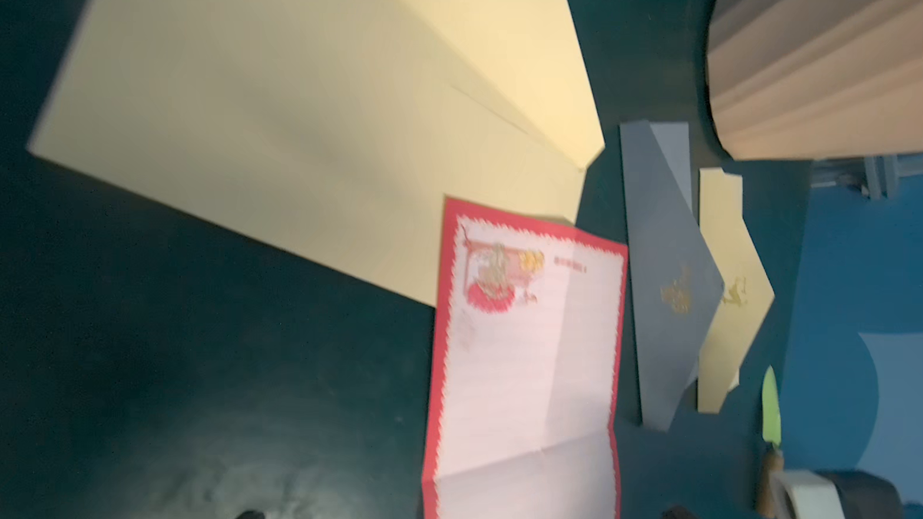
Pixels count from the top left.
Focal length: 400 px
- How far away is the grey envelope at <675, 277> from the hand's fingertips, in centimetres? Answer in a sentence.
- The gap between the jaw tips and the grey envelope at <675, 277> is about 24.1 cm.
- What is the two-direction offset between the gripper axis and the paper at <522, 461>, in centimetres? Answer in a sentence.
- The sideways and vertical offset from the gripper's axis to the paper at <522, 461> is 3.4 cm right and 9.8 cm down.
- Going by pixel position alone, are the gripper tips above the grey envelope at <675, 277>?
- No.
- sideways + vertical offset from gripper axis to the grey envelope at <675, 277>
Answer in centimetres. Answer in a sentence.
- The alignment correction needed for the grey envelope at <675, 277> in the gripper's own frame is 14.9 cm right and 3.3 cm down.
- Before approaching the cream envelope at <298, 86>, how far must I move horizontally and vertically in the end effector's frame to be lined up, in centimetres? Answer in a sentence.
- The alignment correction needed for the cream envelope at <298, 86> in gripper coordinates is 5.7 cm left and 8.3 cm up.
